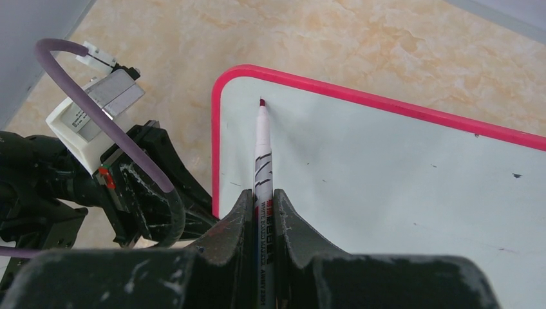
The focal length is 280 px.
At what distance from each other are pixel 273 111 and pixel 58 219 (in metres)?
0.226

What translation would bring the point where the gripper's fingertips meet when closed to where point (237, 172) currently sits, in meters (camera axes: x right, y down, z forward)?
(-0.025, -0.007, 0.074)

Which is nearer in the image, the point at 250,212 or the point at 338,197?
the point at 250,212

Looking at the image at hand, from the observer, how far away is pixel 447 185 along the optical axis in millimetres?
179

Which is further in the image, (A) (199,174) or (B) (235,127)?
(A) (199,174)

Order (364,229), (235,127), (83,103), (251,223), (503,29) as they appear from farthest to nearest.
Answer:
1. (503,29)
2. (364,229)
3. (235,127)
4. (83,103)
5. (251,223)

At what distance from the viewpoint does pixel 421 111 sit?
15.8 centimetres

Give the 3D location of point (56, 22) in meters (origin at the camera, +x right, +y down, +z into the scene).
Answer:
(-0.353, -0.219, 0.448)

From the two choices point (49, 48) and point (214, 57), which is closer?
point (49, 48)

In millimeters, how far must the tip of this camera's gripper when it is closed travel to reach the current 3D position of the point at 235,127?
68

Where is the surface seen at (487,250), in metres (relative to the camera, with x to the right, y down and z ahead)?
(0.156, 0.069, 0.200)

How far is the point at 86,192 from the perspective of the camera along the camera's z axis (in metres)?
0.236

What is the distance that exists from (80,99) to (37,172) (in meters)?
0.130

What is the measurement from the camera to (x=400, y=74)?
15.19 inches

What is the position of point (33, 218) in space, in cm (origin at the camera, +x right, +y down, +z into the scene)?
(-20.6, 5.3, 23.6)

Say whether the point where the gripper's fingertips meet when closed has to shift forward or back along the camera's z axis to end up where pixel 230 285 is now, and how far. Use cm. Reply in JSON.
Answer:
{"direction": "back", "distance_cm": 9.9}

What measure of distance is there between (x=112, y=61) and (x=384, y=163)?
207 mm

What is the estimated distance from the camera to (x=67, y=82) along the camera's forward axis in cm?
14.3

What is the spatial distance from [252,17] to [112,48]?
22.4 cm

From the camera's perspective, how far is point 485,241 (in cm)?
19.6

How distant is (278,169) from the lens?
21.1cm

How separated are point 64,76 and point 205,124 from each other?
0.257m

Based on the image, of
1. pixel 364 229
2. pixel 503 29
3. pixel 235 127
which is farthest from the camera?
pixel 503 29

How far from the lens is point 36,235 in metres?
0.240

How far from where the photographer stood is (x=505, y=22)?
1.265 ft

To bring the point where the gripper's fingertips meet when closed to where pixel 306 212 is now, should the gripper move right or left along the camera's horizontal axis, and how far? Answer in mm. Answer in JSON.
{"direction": "right", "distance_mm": 31}
